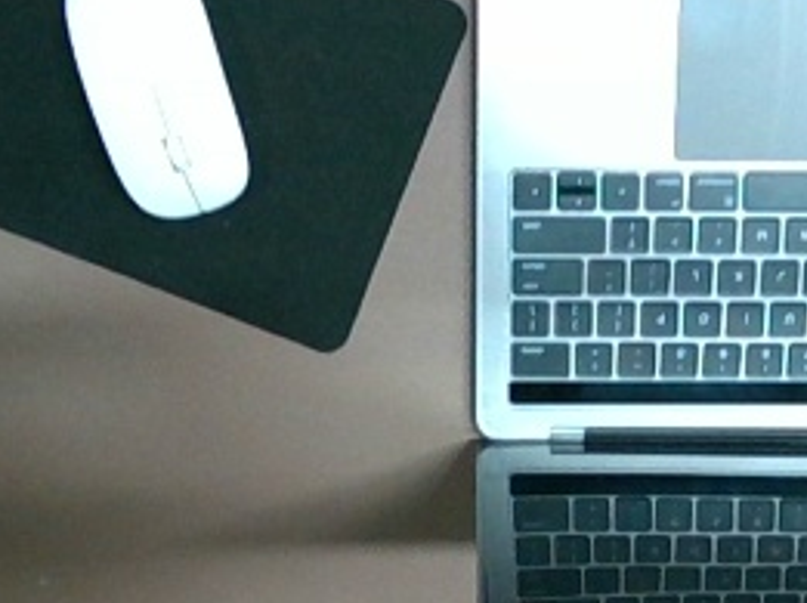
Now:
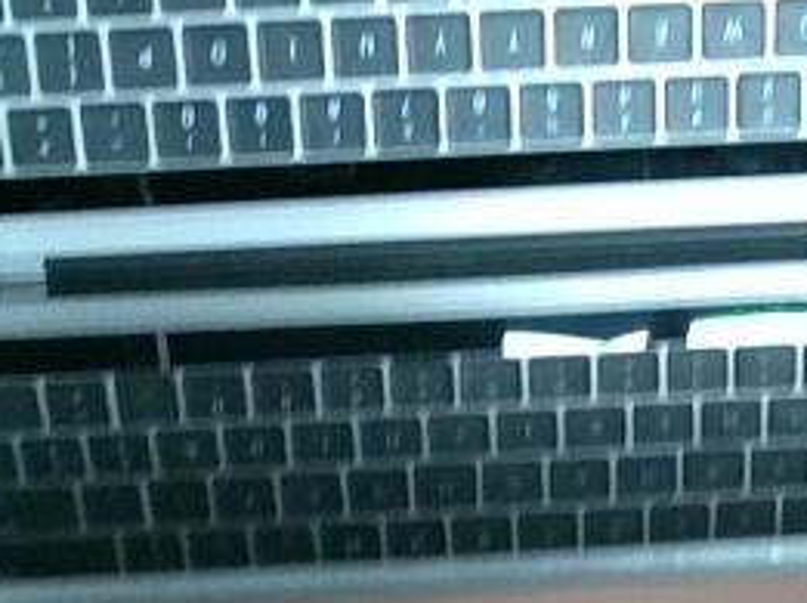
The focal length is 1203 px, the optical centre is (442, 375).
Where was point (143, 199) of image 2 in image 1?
[648, 397]
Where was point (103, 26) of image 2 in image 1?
[639, 299]
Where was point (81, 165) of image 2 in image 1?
[614, 376]
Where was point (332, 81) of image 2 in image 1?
[766, 337]
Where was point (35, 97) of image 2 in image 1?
[593, 337]
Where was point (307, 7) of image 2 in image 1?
[757, 295]
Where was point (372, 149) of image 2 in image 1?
[785, 376]
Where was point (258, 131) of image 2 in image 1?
[720, 363]
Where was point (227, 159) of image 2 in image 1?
[700, 377]
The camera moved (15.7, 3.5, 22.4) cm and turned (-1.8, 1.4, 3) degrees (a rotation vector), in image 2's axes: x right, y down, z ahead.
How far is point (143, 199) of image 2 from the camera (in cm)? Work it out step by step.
Same point in image 1: (648, 397)
Lens distortion: small
Corrected for the turn = (648, 397) rotated by (1.8, -1.4, -3) degrees = (618, 349)
Disparity in x = 618 - 143 = 475 px
Pixels from centre = 618 - 442 = 176 px
Depth = (focal length * move right - pixels from centre * move ahead) / disparity = (1203 * 15.7 - 176 * 22.4) / 475 = (18887.1 - 3942.4) / 475 = 14944.7 / 475 = 31.5 cm
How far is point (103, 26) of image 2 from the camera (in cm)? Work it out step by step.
Same point in image 1: (639, 299)
Lens distortion: small
Corrected for the turn = (639, 299) rotated by (1.8, -1.4, -3) degrees = (604, 252)
Disparity in x = 604 - 103 = 501 px
Pixels from centre = 604 - 442 = 162 px
Depth = (focal length * move right - pixels from centre * move ahead) / disparity = (1203 * 15.7 - 162 * 22.4) / 501 = (18887.1 - 3628.8) / 501 = 15258.3 / 501 = 30.5 cm
